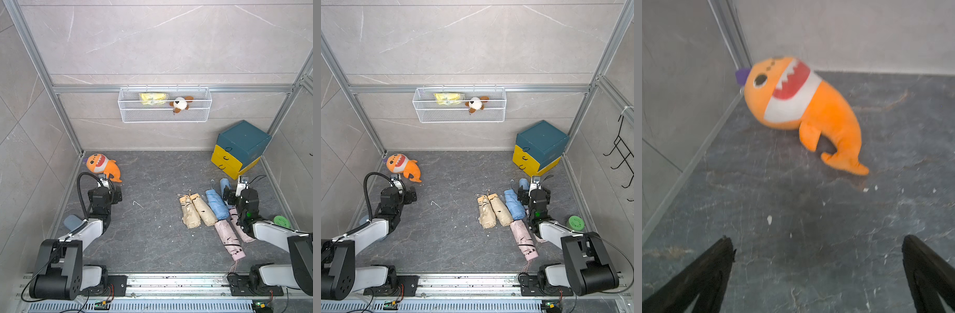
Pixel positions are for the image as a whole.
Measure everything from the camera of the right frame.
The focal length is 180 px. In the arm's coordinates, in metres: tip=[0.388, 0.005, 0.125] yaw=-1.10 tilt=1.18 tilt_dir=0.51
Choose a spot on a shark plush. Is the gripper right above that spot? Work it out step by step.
Shark plush: at (803, 109)
Where the gripper would land: (826, 277)
Offset right in the image ≈ -0.024 m
Offset up in the image ≈ 0.182 m
Image right, in the arm's axes = (cos(yaw), sin(yaw)) = (cos(-1.10), sin(-1.10)) = (0.454, -0.891)
Image up, in the arm's axes = (-sin(yaw), cos(yaw)) = (0.891, 0.454)
Move = offset right × image right + offset up × image up = -0.024 × (0.454, -0.891) + 0.182 × (0.891, 0.454) = (0.151, 0.104) m
New position = tip + move = (0.388, 0.005) + (0.151, 0.104) = (0.539, 0.109) m
Length of the move = √(0.151² + 0.104²) = 0.183 m
Lined up (within 0.02 m)? 0.183 ≥ 0.02, so no
